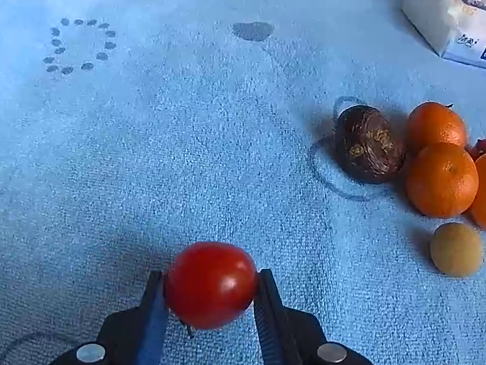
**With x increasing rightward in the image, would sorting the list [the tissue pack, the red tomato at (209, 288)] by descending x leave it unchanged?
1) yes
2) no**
1

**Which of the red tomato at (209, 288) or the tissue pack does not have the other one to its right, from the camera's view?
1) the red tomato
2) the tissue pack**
2

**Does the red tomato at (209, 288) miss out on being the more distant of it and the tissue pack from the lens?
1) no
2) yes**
2

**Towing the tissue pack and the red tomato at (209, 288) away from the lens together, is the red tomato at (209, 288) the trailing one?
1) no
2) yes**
2

